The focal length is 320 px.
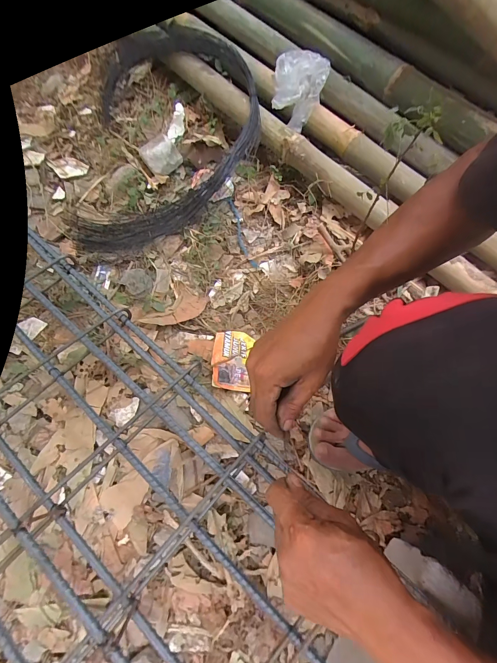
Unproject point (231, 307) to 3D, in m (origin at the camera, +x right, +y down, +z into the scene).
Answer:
(-0.034, -0.049, 0.651)

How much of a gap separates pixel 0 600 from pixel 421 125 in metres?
0.80

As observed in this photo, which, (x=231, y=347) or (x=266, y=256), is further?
(x=266, y=256)

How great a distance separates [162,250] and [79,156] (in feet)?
1.14

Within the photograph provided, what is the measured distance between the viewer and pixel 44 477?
518 mm

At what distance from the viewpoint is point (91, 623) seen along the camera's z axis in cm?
30.7

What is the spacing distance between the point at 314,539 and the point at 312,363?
0.477 feet

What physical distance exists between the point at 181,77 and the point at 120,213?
15.93 inches

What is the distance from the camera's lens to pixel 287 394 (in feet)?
1.06

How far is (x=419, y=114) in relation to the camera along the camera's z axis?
0.33 metres

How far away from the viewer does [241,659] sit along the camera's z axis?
440 mm

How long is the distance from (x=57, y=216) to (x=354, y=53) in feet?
2.38

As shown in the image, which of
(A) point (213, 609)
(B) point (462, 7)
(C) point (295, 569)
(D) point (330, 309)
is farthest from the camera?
(B) point (462, 7)

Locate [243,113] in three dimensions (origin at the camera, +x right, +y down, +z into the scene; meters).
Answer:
(-0.012, -0.496, 0.733)

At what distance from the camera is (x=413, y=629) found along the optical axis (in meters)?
0.23

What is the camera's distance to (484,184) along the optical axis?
0.927 ft

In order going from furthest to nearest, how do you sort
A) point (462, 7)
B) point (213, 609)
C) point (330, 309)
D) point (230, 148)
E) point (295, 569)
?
point (230, 148)
point (462, 7)
point (213, 609)
point (330, 309)
point (295, 569)

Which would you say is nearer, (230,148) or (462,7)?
(462,7)

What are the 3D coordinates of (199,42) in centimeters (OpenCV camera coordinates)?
(-11.9, -69.7, 77.7)

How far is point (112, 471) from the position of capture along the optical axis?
1.714 feet

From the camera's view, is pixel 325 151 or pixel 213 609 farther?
pixel 325 151

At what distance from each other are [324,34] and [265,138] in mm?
268

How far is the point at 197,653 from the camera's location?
17.40 inches
